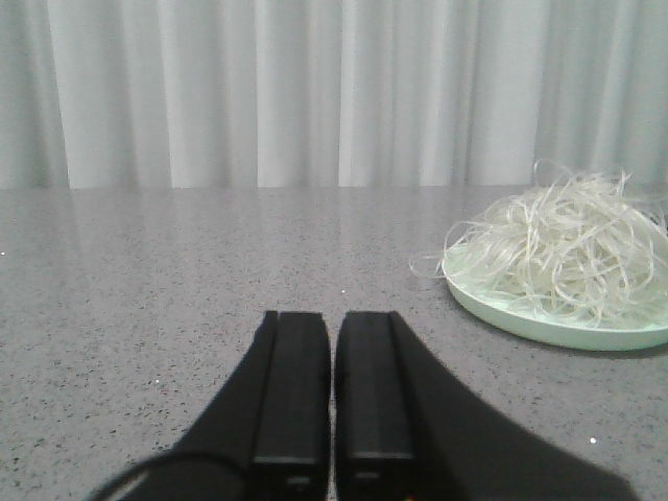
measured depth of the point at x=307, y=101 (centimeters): 78.4
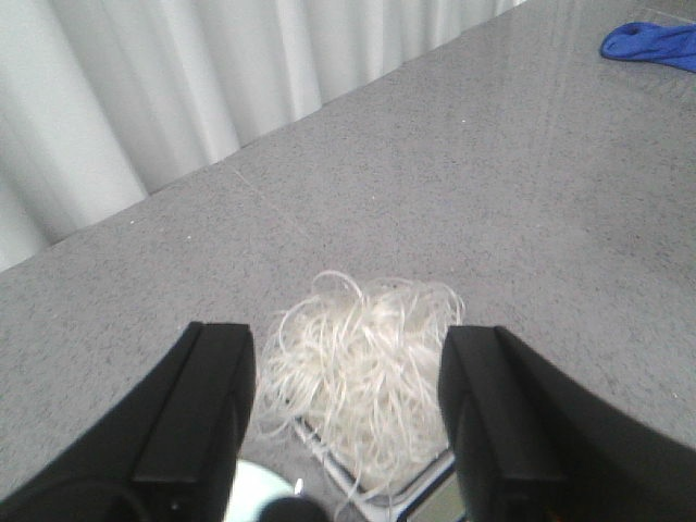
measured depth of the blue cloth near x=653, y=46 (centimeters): 74.0
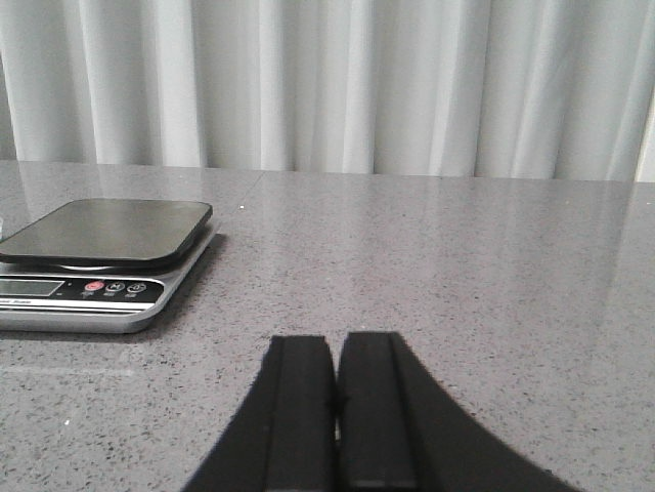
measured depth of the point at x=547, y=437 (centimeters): 25.3
